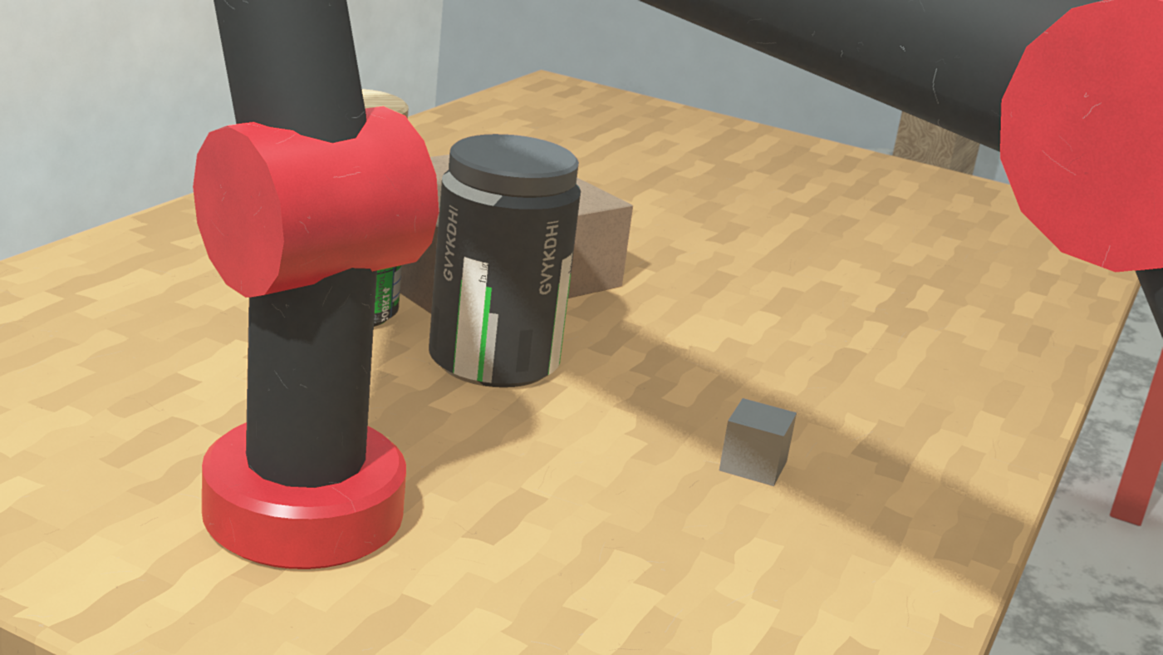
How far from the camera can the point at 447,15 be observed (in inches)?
146.69

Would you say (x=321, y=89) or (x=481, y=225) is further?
(x=481, y=225)

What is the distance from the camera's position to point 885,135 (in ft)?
14.255

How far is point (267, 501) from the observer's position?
0.660 metres

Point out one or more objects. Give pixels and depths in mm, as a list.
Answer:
- jar (503,259): 828 mm

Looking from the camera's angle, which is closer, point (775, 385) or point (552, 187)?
point (552, 187)

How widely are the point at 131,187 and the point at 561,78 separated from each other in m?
0.514

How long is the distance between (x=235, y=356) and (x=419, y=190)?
0.280 meters

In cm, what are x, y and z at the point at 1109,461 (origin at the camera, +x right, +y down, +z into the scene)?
(97.7, 24.8, 260.8)

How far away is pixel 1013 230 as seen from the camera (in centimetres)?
126.6

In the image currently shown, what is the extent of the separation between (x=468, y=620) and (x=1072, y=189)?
0.362 meters

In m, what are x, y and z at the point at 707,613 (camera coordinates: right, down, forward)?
(0.061, 0.138, 0.680)

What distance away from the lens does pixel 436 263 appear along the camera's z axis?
863 millimetres

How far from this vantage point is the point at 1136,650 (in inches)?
81.34

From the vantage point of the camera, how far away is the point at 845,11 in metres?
0.440

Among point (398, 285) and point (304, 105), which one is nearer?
point (304, 105)

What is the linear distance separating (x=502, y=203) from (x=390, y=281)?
134 millimetres

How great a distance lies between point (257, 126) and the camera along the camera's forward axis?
61.1cm
